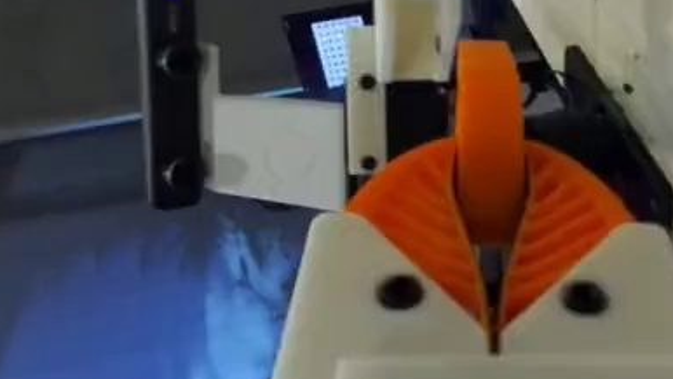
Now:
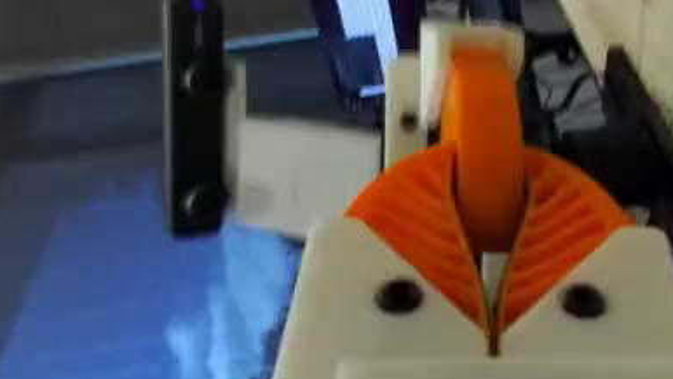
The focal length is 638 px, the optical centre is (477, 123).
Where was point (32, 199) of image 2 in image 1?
[7, 265]
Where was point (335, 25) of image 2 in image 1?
[318, 76]
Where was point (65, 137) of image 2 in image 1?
[44, 200]
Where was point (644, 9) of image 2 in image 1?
[593, 7]
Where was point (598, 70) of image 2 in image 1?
[559, 72]
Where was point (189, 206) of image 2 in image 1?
[169, 177]
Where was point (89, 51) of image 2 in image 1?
[72, 114]
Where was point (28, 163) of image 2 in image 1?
[5, 228]
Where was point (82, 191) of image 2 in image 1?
[60, 254]
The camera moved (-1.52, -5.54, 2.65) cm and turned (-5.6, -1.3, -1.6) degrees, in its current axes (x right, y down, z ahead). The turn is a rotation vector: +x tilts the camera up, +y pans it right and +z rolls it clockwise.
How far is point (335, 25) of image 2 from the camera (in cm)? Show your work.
Match in image 1: (318, 76)
Lens distortion: small
Without the rotation = (318, 76) rotated by (5.6, 1.3, 1.6) degrees = (334, 9)
Shift in y = 9 - 25 = -16 px
Pixels from centre = 9 - 123 = -114 px
Depth = (focal length × move down - pixels from centre × move ahead) / shift = (638 × (-5.54) - (-114) × 2.65) / (-16) = (-3534.52 - (-302.1)) / (-16) = -3232.42 / (-16) = 202.0 cm
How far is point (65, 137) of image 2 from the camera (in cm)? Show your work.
Match in image 1: (44, 200)
Lens distortion: small
Without the rotation = (44, 200) rotated by (5.6, 1.3, 1.6) degrees = (66, 125)
Shift in y = 125 - 137 = -12 px
Pixels from centre = 125 - 123 = 2 px
Depth = (focal length × move down - pixels from centre × move ahead) / shift = (638 × (-5.54) - 2 × 2.65) / (-12) = (-3534.52 - 5.3) / (-12) = -3539.82 / (-12) = 295.0 cm
